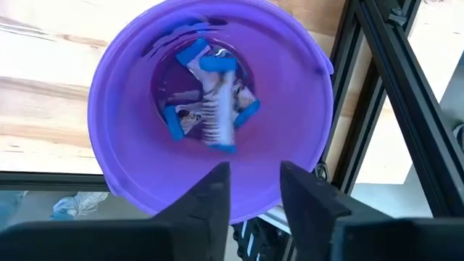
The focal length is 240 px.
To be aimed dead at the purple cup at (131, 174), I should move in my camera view down.
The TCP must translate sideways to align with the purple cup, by 80 millimetres left.
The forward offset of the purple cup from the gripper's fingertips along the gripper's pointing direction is 38 millimetres.
